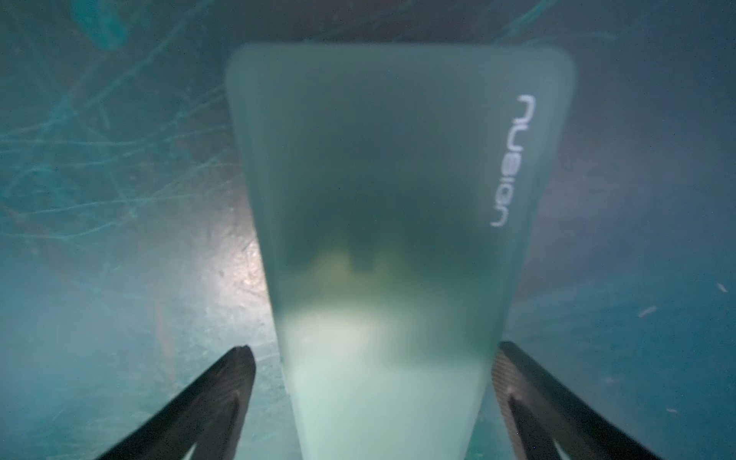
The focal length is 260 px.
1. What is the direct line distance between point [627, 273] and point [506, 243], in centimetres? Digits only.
5.4
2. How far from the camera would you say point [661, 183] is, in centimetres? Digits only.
8.6
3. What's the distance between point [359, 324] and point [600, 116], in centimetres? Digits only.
10.3
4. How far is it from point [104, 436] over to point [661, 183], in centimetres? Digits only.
28.2
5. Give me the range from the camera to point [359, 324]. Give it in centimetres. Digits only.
10.3
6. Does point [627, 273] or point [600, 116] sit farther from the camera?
point [627, 273]
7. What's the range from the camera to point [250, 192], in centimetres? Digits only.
8.6
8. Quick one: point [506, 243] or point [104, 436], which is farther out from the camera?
point [104, 436]
